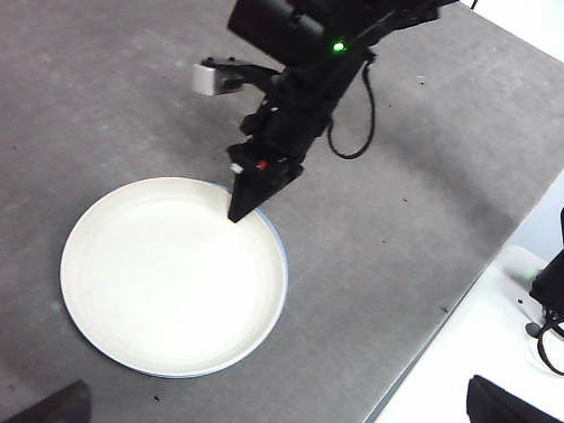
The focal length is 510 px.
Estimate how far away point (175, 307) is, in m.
0.503
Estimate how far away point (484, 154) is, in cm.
73.1
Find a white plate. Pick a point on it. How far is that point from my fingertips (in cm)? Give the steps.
Where the fingertips would meet: at (285, 392), depth ~ 12.3 cm
White plate: at (174, 288), depth ~ 51.5 cm
Ahead = object depth - fingertip depth = 51.5 - 12.3 = 39.2 cm
Right of the fingertips ~ -10.9 cm
Down from the fingertips ~ -1.0 cm
Distance = sqrt(ahead**2 + right**2 + down**2) = sqrt(39.2**2 + (-10.9)**2 + (-1.0)**2) = 40.7 cm
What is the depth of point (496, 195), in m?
0.685
